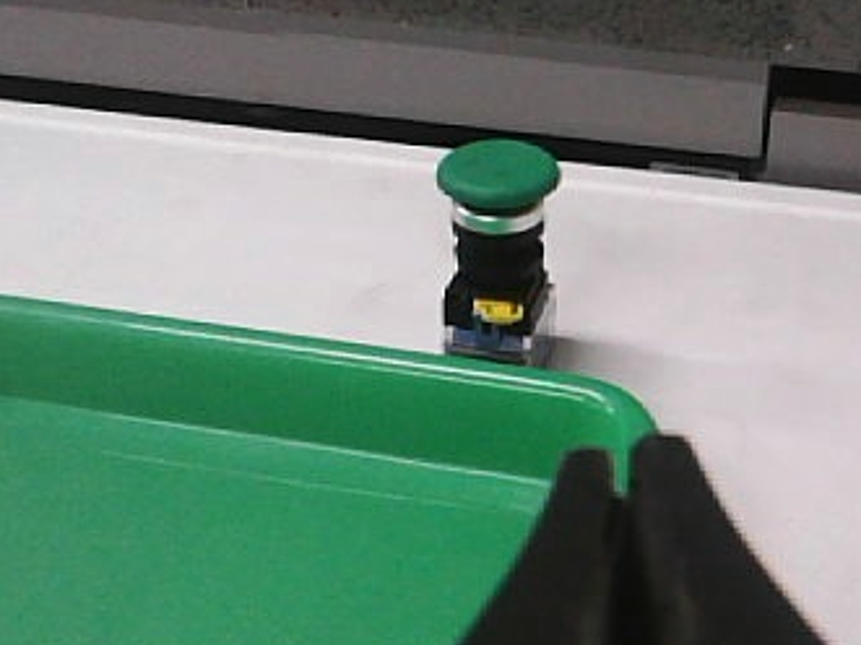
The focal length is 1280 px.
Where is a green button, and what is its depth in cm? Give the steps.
Pixel: (498, 175)
Endpoints: (438, 176), (557, 176)
Span in pixels = 557 − 438 = 119 px
Physical span ≈ 3.6 cm
Distance from the camera = focal length × physical span / span in pixels = 1280 × 3.6 / 119 = 38.7 cm
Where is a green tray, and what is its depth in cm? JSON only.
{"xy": [128, 570], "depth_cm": 34.4}
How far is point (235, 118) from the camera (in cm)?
59.4
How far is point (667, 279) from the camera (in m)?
0.484
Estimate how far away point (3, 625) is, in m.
0.326
